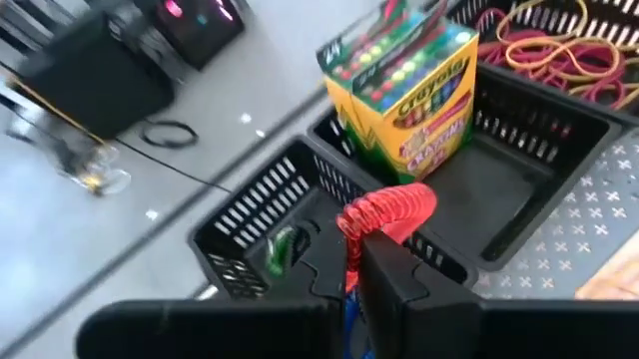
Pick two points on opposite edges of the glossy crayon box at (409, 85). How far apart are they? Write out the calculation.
Physical size ≈ 9.8 cm
Endpoints: (345, 129), (478, 38)
Size in pixels = √((478 - 345)² + (129 - 38)²) = 161 px
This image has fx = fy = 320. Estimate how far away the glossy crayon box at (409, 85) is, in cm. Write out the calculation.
Depth = focal length × physical size / size in pixels = 320 × 9.8 / 161 = 19.5 cm
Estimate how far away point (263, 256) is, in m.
0.26
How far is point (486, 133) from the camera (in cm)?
24.7
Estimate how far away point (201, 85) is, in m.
2.14
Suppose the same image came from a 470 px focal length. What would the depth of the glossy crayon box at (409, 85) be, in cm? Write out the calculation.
Depth = focal length × physical size / size in pixels = 470 × 9.8 / 161 = 28.6 cm
